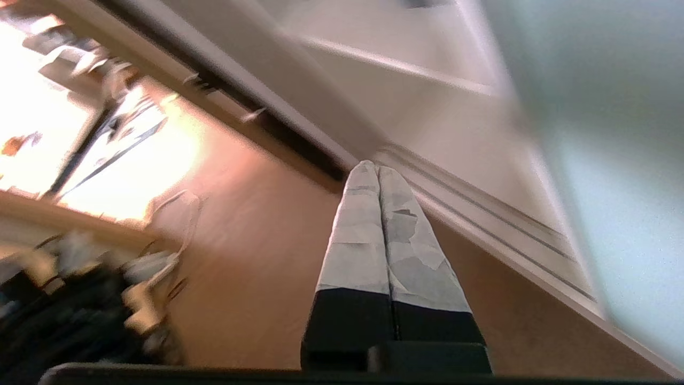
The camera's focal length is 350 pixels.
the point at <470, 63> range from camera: 35.6 cm
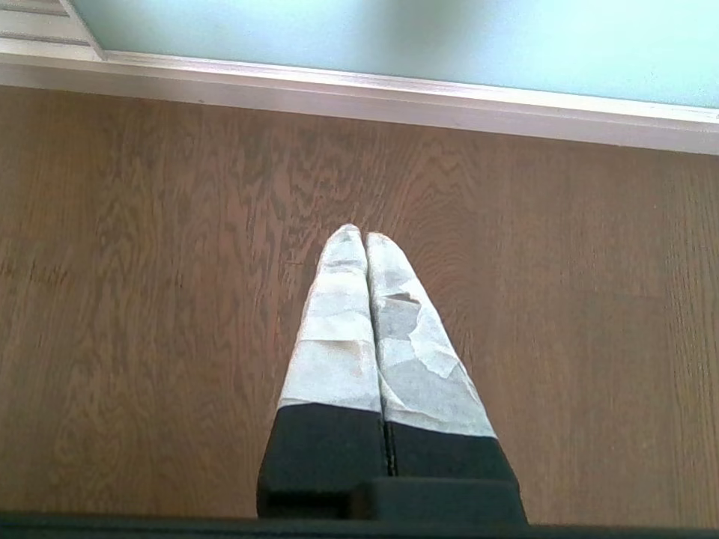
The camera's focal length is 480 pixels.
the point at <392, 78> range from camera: 61.1 cm
